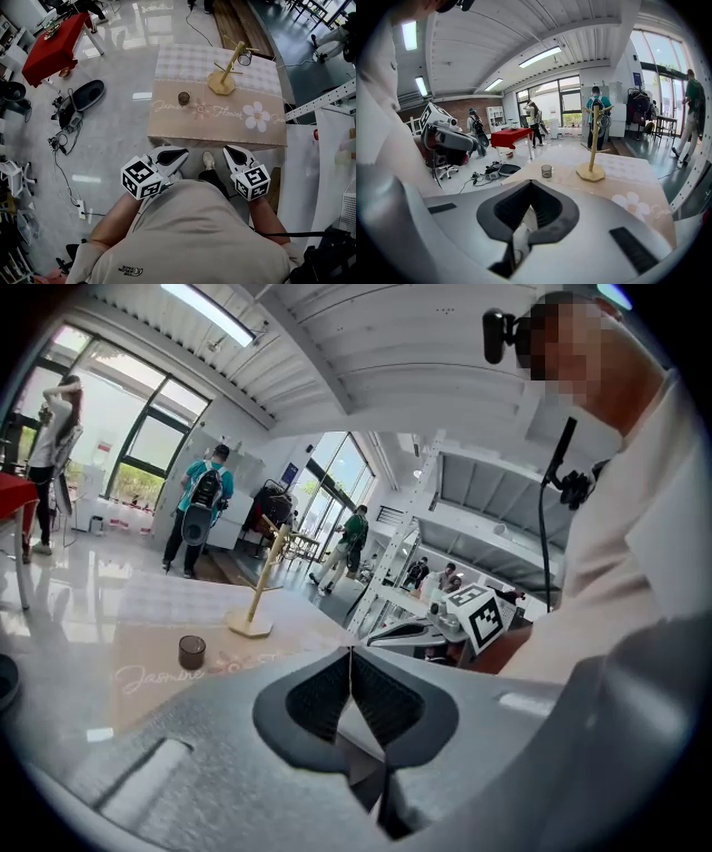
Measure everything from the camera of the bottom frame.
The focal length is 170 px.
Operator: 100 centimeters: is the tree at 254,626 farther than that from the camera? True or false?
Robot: False.
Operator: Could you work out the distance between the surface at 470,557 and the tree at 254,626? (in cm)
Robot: 129.1 centimeters.
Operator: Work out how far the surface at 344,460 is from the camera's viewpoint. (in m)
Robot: 4.995 meters.
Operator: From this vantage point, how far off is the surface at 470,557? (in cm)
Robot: 103.9 centimeters.
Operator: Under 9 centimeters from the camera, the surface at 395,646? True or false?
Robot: False.
